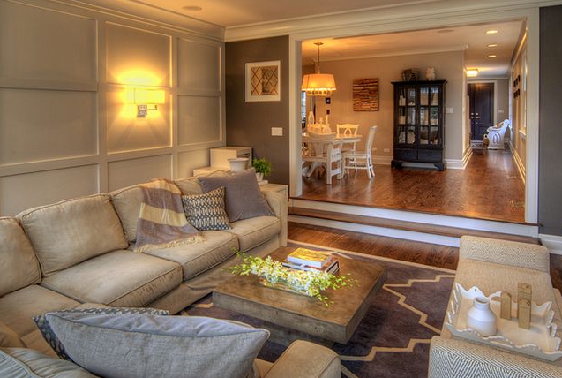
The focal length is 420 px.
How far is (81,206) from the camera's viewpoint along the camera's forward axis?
9.41 ft

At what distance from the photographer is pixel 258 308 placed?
2.41 metres

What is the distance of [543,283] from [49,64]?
14.3 ft

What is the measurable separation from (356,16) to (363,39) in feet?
8.99

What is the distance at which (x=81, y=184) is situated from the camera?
4.42 metres

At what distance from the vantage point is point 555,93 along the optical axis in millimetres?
4233

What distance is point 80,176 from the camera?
4.40 meters

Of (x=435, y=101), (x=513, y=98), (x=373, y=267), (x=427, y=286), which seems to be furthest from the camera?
(x=513, y=98)

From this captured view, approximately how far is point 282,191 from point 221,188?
0.88 m

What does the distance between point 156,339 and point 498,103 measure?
17.0 m

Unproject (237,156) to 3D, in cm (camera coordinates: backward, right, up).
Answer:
(-598, -61, 45)

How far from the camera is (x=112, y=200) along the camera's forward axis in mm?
3181

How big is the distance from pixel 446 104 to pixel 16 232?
883 cm

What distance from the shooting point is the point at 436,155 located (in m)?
9.10

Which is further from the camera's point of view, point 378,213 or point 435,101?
point 435,101

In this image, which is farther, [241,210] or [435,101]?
[435,101]

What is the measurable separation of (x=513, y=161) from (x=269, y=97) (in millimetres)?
7568

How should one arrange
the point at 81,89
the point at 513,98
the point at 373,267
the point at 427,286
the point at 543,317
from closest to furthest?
the point at 543,317 < the point at 373,267 < the point at 427,286 < the point at 81,89 < the point at 513,98

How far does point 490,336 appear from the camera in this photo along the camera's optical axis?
1.85m

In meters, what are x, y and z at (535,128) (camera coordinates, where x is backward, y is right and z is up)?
(-4.36, 2.66, 0.63)

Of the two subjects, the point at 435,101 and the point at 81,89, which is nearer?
the point at 81,89

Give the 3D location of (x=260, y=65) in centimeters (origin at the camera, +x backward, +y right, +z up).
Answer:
(-601, -29, 175)

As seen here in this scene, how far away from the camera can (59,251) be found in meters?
2.64
